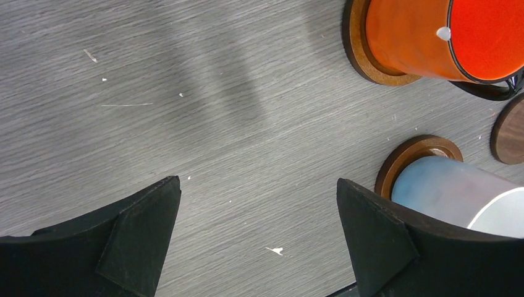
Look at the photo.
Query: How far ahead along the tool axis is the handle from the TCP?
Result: 0.085 m.
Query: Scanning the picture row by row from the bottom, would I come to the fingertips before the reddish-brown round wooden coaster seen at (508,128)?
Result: Yes.
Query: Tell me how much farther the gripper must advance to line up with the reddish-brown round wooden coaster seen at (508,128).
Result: 0.135 m.
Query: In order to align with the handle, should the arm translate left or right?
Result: Right.
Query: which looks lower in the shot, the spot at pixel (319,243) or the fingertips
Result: The spot at pixel (319,243).
